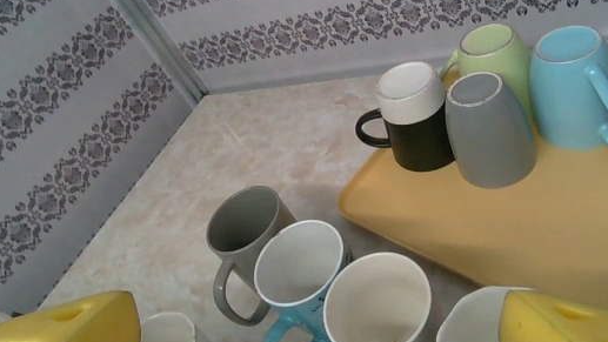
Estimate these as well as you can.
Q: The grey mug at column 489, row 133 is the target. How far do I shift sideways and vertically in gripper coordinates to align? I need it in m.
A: right: 0.163, down: 0.111
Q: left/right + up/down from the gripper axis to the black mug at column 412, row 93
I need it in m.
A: right: 0.100, down: 0.094
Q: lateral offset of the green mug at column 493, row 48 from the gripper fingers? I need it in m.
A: right: 0.182
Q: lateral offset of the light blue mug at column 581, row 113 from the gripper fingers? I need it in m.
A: right: 0.251
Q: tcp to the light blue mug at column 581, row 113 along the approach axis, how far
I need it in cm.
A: 33.1
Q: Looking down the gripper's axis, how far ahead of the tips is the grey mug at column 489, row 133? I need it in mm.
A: 323
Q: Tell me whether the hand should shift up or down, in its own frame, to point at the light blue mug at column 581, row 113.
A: down
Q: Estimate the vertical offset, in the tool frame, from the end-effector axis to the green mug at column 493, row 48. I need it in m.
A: down: 0.049
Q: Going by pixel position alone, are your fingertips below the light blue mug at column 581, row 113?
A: yes
